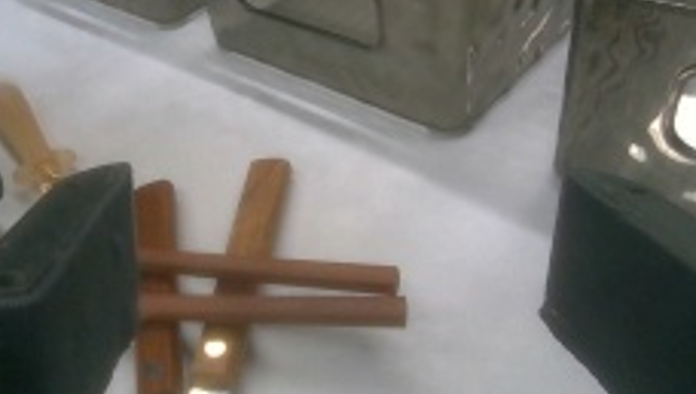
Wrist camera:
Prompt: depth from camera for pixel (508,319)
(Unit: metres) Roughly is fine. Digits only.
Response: 0.21

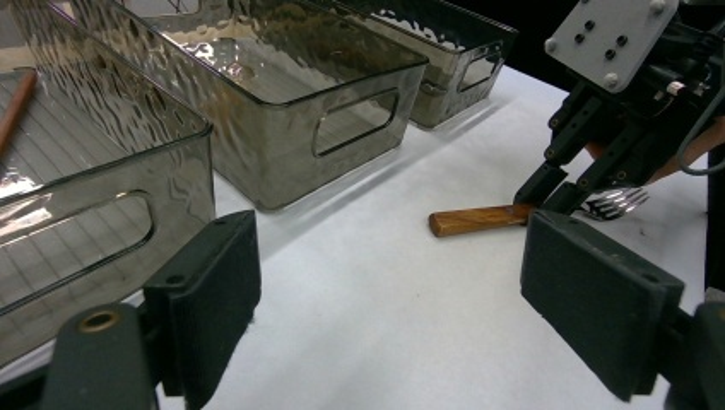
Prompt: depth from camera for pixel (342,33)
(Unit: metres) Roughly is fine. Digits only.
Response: 0.32

